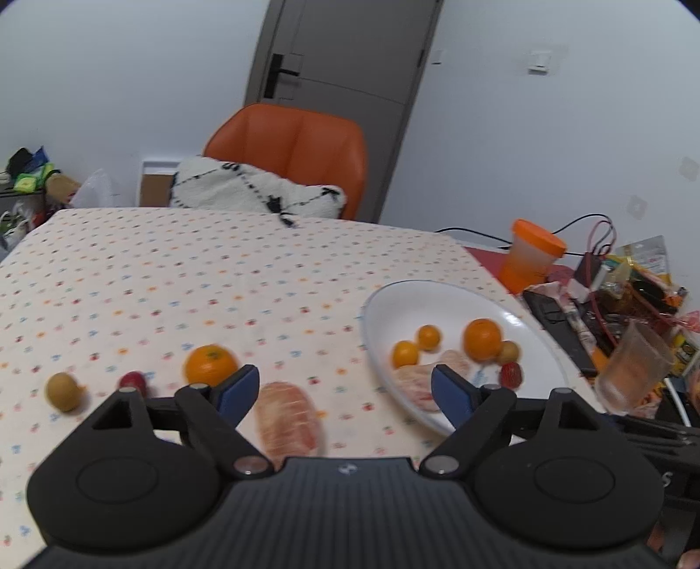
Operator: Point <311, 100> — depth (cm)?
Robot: approx. 143.9 cm
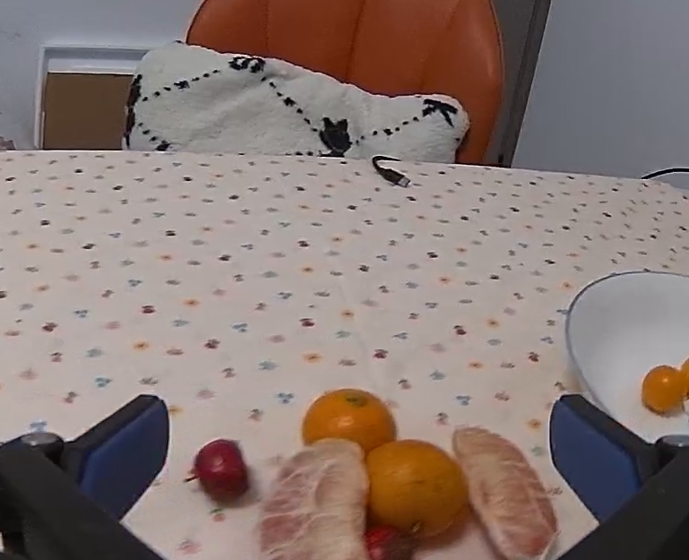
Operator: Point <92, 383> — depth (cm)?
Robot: approx. 30.5 cm
